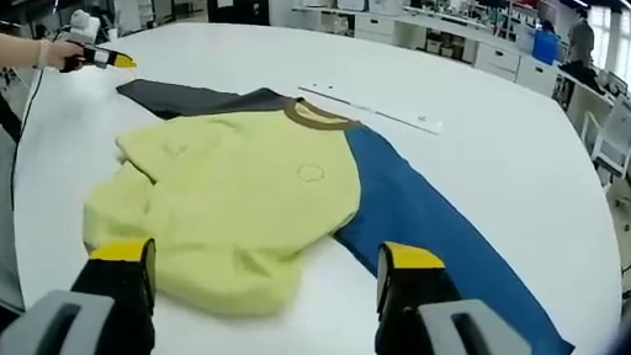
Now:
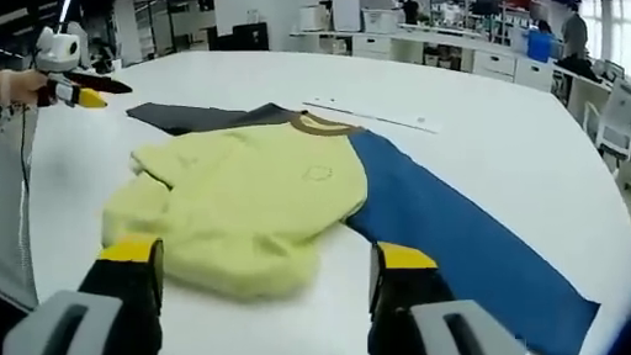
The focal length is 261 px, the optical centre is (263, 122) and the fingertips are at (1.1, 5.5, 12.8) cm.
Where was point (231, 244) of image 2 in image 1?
[212, 257]
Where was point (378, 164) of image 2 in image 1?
[374, 166]
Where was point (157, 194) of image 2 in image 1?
[139, 189]
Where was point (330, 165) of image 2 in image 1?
[323, 165]
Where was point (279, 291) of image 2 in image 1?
[259, 312]
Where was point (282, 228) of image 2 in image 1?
[268, 239]
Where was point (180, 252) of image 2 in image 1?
[159, 262]
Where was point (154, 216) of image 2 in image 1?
[136, 217]
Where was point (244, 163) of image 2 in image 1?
[233, 156]
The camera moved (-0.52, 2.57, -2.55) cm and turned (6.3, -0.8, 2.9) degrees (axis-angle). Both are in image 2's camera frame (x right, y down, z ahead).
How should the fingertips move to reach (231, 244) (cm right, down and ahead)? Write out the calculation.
Same point in image 1: (212, 257)
Lens distortion: too large to triangulate
Estimated depth ≈ 19.3 cm
Right of the camera ≈ -2.6 cm
Down from the camera ≈ 9.9 cm
From the fingertips = (right, down, depth) - fingertips = (-2.6, 9.9, 19.3) - (1.1, 5.5, 12.8) = (-3.7, 4.4, 6.5) cm
Between the fingers? no
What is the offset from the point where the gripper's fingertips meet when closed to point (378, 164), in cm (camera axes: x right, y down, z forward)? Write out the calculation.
Same point in image 1: (374, 166)
Lens distortion: small
With the camera's turn undone = (374, 166) rotated by (-6.3, 0.8, -2.9) degrees = (384, 191)
Disparity in y = 191 - 164 = 27 px
Pixels from centre = 191 - 122 = 69 px
Depth = (focal length · move down - pixels from centre · move ahead) / disparity = (261 · 2.57 - 69 · (-2.55)) / 27 = (670.77 - (-175.95)) / 27 = 846.72 / 27 = 31.4 cm
Right of the camera ≈ 15.0 cm
Down from the camera ≈ 5.6 cm
From the fingertips = (right, down, depth) - fingertips = (15.0, 5.6, 31.4) - (1.1, 5.5, 12.8) = (13.9, 0.1, 18.6) cm
Between the fingers? no
